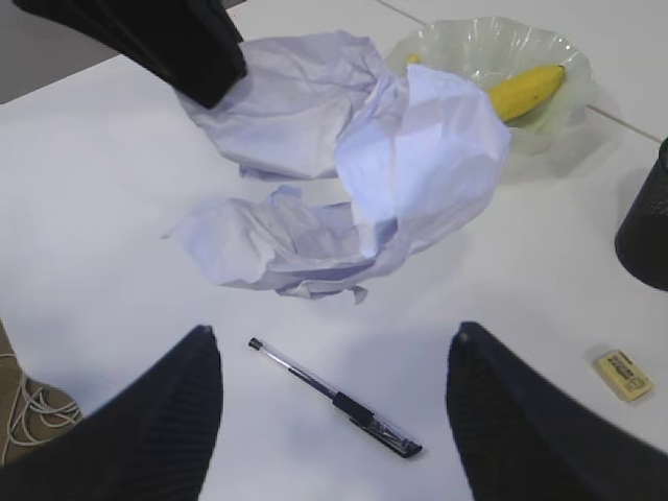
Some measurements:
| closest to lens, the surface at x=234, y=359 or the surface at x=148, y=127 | The surface at x=234, y=359. |
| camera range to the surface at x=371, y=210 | 17 centimetres. |
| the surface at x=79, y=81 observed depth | 70 centimetres. |
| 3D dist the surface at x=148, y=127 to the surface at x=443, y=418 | 47 centimetres. |
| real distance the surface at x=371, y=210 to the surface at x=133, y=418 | 11 centimetres. |
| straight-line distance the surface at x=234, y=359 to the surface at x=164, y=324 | 7 centimetres. |
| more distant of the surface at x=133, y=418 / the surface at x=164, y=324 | The surface at x=164, y=324. |
